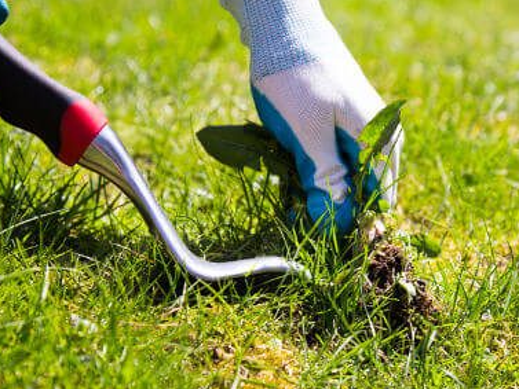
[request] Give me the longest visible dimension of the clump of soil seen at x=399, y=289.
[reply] 6.1 cm.
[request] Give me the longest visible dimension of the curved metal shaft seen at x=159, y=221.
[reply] 15.3 cm.
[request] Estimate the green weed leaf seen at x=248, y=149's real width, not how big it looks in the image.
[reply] 3.2 cm.
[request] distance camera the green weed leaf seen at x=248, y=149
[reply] 60.4 cm.
